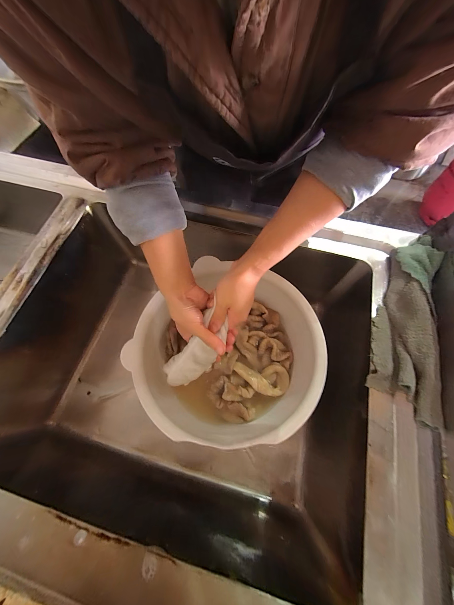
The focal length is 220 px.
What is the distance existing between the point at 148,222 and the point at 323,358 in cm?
33.3

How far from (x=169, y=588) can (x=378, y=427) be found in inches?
10.76

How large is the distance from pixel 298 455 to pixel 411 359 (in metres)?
0.271

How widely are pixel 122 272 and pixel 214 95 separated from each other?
18.32 inches

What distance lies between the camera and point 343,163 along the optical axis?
237mm

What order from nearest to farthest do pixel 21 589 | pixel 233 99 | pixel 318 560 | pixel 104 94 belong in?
pixel 233 99
pixel 104 94
pixel 21 589
pixel 318 560

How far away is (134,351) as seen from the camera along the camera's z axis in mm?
366

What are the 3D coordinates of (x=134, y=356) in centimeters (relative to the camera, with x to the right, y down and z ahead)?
(-15.4, 8.9, 36.3)

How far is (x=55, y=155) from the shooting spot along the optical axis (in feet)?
2.244

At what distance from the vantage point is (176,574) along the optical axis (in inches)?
8.45

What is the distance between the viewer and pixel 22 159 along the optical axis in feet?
1.414

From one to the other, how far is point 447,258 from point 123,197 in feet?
1.408

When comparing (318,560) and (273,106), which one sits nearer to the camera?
(273,106)

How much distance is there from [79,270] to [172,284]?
23.4cm

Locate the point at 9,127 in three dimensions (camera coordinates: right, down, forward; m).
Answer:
(-0.717, -0.576, 0.719)

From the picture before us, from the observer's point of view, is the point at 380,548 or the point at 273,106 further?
the point at 380,548

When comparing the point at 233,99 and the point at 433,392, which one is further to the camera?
the point at 433,392

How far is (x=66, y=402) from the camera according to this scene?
1.455 ft

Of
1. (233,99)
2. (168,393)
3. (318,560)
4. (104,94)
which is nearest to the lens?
(233,99)

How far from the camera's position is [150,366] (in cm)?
38.5

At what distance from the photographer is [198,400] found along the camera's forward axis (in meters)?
0.423

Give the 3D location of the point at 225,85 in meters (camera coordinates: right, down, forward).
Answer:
(-0.001, -0.148, 0.149)

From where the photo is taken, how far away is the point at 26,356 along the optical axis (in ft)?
1.169
